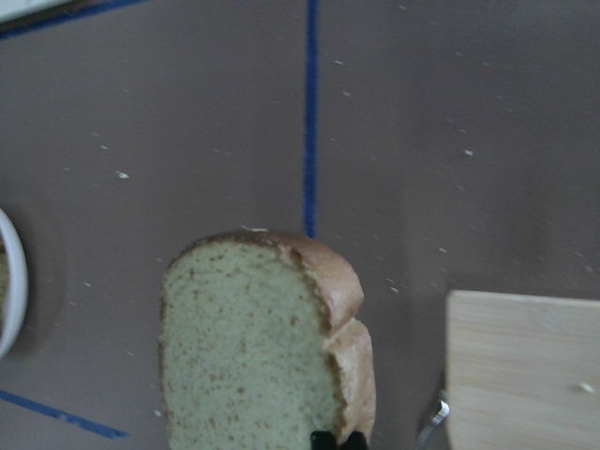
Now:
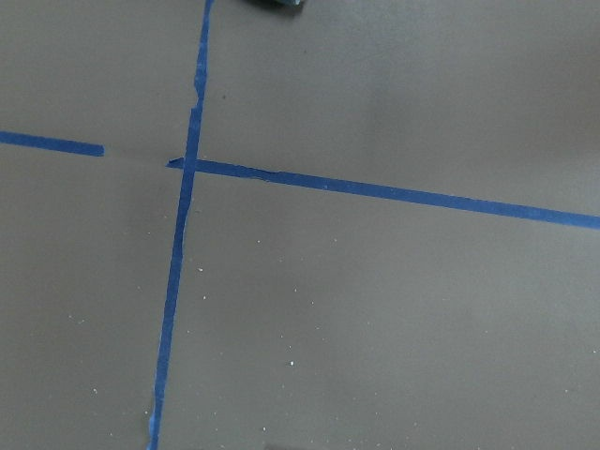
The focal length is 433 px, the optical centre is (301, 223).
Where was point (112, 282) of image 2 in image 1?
[246, 105]
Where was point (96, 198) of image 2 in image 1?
[225, 22]
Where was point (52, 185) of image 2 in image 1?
[188, 23]
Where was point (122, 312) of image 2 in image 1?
[258, 135]
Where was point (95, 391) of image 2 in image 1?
[238, 227]
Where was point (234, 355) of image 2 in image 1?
[384, 158]
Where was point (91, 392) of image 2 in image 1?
[234, 229]
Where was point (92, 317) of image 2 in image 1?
[230, 147]
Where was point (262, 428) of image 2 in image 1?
[431, 248]
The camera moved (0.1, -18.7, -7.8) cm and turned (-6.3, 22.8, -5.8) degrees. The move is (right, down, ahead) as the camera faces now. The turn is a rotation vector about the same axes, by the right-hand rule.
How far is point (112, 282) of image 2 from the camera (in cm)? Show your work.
Match in image 1: (246, 105)
Lens distortion: small
With the camera's turn undone = (246, 105) rotated by (6.3, -22.8, 5.8) degrees = (62, 14)
Shift in y = 14 - 282 = -268 px
Pixels from centre = 14 - 223 = -209 px
Depth = (focal length * move down - pixels from centre * move ahead) / shift = (433 * (-18.7) - (-209) * (-7.8)) / (-268) = (-8097.1 - 1630.2) / (-268) = -9727.3 / (-268) = 36.3 cm
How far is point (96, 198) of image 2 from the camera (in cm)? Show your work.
Match in image 1: (225, 22)
Lens distortion: small
With the camera's turn undone = (225, 22) rotated by (6.3, -22.8, 5.8) degrees = (40, -98)
Shift in y = -98 - 198 = -296 px
Pixels from centre = -98 - 223 = -321 px
Depth = (focal length * move down - pixels from centre * move ahead) / shift = (433 * (-18.7) - (-321) * (-7.8)) / (-296) = (-8097.1 - 2503.8) / (-296) = -10600.9 / (-296) = 35.8 cm
